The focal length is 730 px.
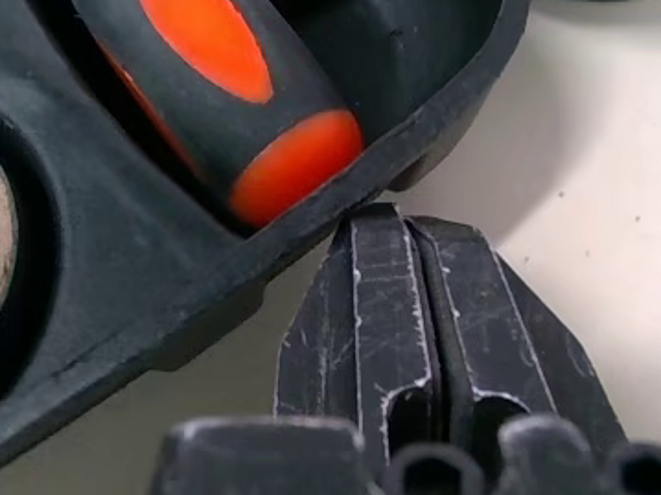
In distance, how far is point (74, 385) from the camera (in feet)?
0.280

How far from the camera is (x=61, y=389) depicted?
85 mm

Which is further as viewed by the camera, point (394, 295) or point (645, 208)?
point (645, 208)

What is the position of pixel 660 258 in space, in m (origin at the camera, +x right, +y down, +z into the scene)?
(0.053, 0.002, 0.114)

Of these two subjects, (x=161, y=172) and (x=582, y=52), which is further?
(x=582, y=52)

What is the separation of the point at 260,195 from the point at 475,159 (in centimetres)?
3.9

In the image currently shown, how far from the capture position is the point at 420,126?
9.3cm

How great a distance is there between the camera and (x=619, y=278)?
11.3cm

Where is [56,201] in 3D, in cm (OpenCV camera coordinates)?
(-3.6, -0.6, 9.6)

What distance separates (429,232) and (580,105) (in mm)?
50

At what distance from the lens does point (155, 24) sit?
107mm

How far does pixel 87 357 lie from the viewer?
0.287ft

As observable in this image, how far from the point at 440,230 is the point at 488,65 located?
0.083ft

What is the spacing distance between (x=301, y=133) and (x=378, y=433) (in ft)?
0.176

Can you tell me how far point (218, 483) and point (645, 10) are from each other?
12.1cm

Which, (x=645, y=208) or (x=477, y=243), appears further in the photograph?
(x=645, y=208)

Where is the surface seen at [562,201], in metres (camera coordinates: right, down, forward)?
(0.038, -0.008, 0.118)

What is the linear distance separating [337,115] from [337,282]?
3.4 cm

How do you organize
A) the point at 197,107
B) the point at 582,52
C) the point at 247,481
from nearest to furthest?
the point at 247,481
the point at 197,107
the point at 582,52

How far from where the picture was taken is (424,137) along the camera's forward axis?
0.304 feet

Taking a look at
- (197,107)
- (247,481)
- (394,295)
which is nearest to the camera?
(247,481)

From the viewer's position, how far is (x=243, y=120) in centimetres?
10.3

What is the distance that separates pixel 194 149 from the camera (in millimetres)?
105
